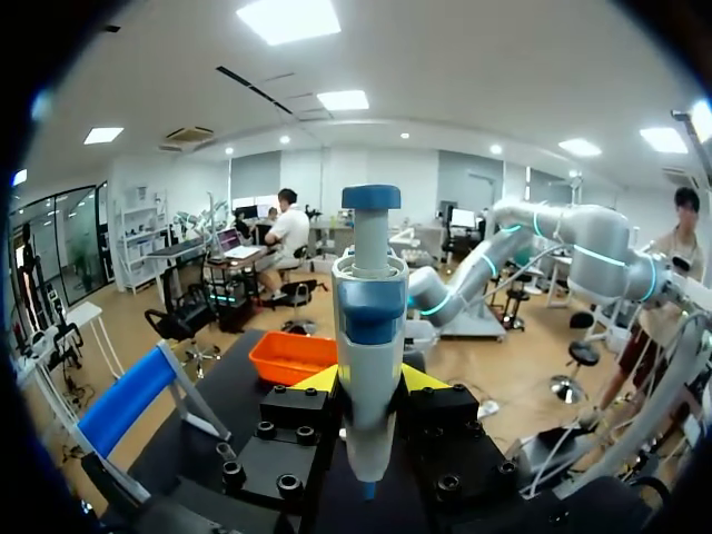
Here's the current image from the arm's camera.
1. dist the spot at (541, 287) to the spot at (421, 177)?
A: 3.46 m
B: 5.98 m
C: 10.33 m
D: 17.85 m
A: 3.46 m
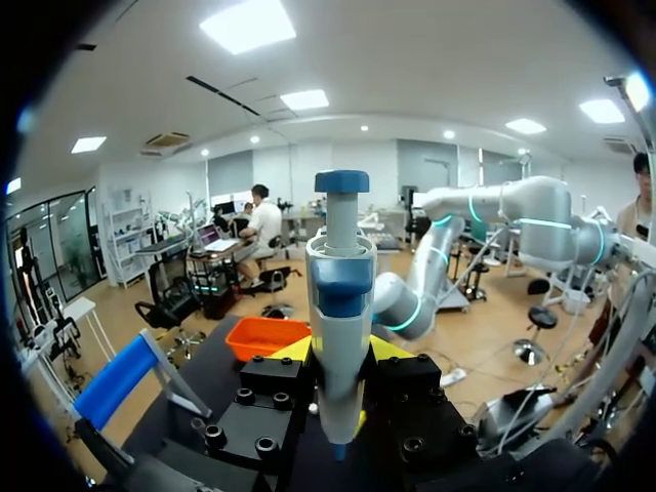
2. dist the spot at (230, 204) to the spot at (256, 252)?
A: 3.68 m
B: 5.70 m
A: 3.68 m
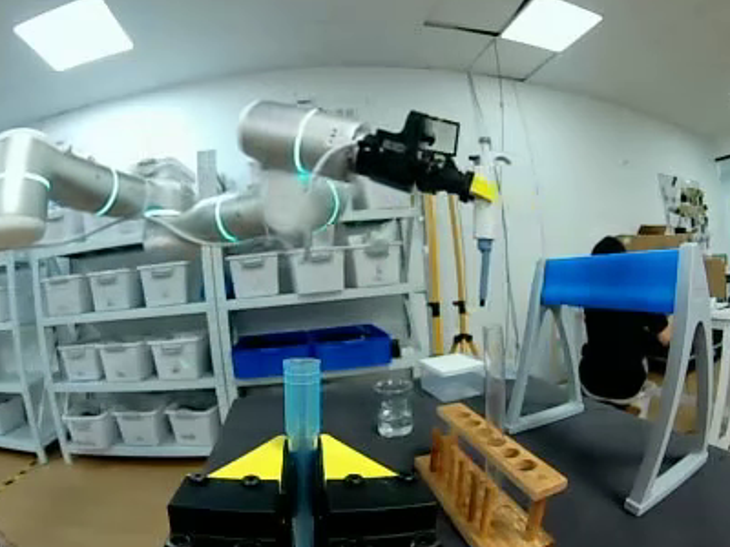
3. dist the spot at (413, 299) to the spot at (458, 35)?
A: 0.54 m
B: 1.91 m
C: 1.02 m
B: 1.91 m
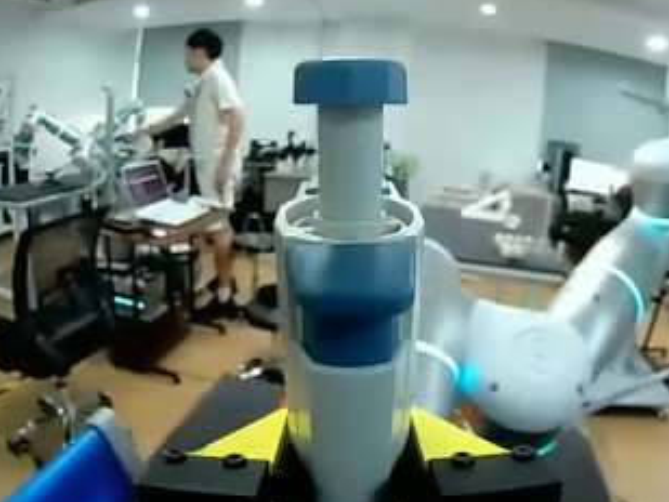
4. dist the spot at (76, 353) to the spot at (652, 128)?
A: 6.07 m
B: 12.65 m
A: 6.07 m
